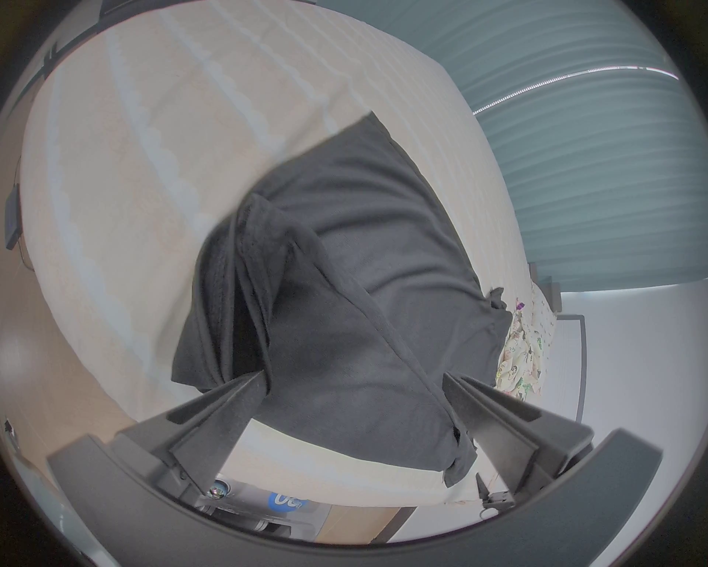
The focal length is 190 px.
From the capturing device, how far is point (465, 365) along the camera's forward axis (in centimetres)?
29.2

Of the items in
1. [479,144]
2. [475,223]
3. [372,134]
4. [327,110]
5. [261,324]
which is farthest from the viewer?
[479,144]

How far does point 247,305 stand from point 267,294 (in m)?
0.015

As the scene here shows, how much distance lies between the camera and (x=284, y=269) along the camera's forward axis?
124 mm

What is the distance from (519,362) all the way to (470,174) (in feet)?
1.870

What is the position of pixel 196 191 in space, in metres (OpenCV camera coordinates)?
(-0.100, -0.059, 0.095)

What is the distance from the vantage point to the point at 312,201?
0.464 feet

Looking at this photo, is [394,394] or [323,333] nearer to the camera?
[323,333]

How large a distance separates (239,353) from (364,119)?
0.266 metres

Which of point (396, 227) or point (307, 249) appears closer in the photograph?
point (307, 249)

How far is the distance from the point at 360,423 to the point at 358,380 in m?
0.045

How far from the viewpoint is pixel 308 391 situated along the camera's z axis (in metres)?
0.126

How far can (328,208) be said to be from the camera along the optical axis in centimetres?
14.9

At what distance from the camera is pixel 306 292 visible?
132mm

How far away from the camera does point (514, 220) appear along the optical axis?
88.2cm

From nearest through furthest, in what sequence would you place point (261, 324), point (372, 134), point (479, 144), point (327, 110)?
point (261, 324)
point (327, 110)
point (372, 134)
point (479, 144)

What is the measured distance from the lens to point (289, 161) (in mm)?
134

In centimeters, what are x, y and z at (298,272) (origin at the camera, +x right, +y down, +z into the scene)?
(-3.7, -0.7, 12.9)

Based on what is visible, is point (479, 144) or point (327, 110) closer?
point (327, 110)

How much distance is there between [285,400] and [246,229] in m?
0.117

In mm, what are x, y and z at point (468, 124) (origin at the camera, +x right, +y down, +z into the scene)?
(466, -638, 555)

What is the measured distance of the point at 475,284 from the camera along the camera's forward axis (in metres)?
0.313

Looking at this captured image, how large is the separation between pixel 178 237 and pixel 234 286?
0.048m
